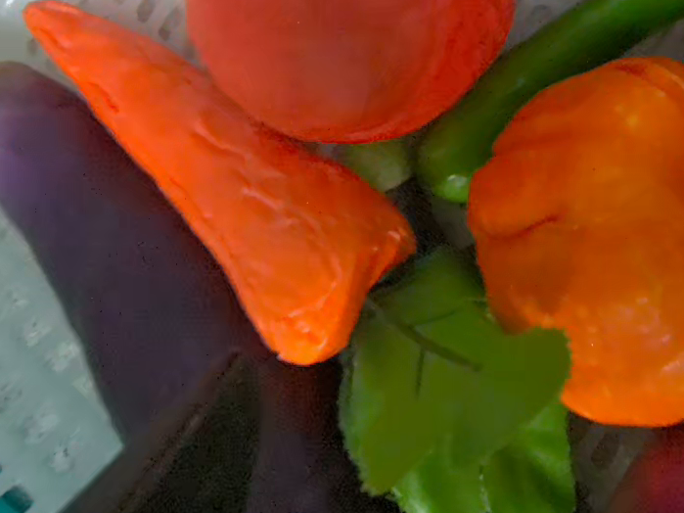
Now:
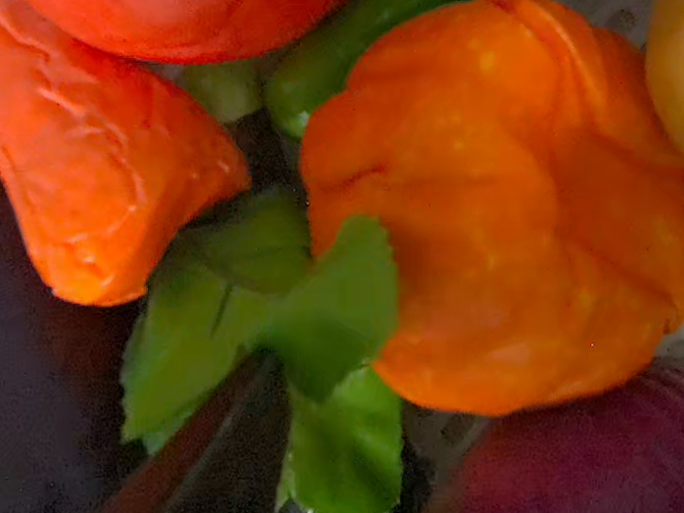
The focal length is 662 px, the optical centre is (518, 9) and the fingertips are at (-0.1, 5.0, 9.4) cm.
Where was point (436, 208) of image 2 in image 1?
[606, 249]
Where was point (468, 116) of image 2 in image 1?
[625, 169]
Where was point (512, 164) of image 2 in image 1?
[665, 206]
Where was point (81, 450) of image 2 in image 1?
[310, 480]
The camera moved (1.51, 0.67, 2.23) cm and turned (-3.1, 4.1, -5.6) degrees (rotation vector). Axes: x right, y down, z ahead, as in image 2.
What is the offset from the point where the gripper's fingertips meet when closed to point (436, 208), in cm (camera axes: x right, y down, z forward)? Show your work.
In image 1: (606, 249)
Lens distortion: small
Without the rotation = (606, 249) rotated by (3.1, -4.1, 5.6) degrees = (536, 213)
Shift in x = 536 - 436 = 100 px
Pixels from centre = 536 - 518 = 18 px
Depth = (focal length * move right - pixels from centre * move ahead) / shift = (662 * 1.51 - 18 * 2.23) / 100 = (999.62 - 40.14) / 100 = 959.48 / 100 = 9.6 cm
Right of the camera ~ -1.2 cm
Down from the camera ~ 2.7 cm
From the fingertips = (right, down, depth) - fingertips = (-1.2, 2.7, 9.6) - (-0.1, 5.0, 9.4) = (-1.1, -2.3, 0.2) cm
Would the fingertips close on that exact spot? no
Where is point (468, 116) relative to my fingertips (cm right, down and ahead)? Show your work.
In image 1: (625, 169)
Lens distortion: small
Without the rotation = (625, 169) rotated by (3.1, -4.1, 5.6) degrees = (562, 138)
Shift in x = 562 - 468 = 94 px
Pixels from centre = 562 - 518 = 44 px
Depth = (focal length * move right - pixels from centre * move ahead) / shift = (662 * 1.51 - 44 * 2.23) / 94 = (999.62 - 98.12) / 94 = 901.5 / 94 = 9.6 cm
Right of the camera = (x - centre x) * depth / focal length = (468 - 518) * 9.6 / 662 = -0.7 cm
Down from the camera = (y - centre y) * depth / focal length = (116 - 9) * 9.6 / 662 = 1.6 cm
From the fingertips = (right, down, depth) - fingertips = (-0.7, 1.6, 9.6) - (-0.1, 5.0, 9.4) = (-0.6, -3.4, 0.2) cm
Would the fingertips close on that exact spot? no
